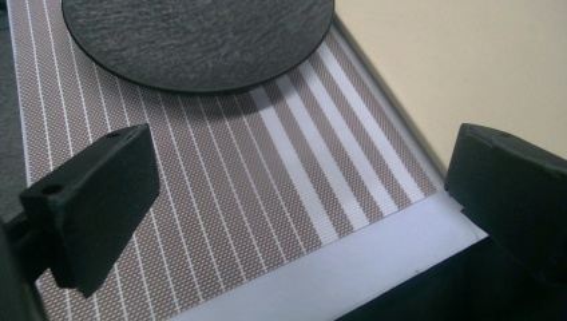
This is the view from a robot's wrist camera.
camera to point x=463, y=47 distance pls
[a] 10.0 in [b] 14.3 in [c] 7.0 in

a

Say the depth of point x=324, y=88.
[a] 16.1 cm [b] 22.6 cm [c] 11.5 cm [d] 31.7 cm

b

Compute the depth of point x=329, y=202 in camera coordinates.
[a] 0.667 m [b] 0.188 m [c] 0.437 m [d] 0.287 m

b

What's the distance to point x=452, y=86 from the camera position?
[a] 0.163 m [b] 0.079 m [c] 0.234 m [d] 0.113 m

c

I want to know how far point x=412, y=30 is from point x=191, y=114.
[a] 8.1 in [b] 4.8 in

a

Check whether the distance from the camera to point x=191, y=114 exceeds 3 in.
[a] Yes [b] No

a

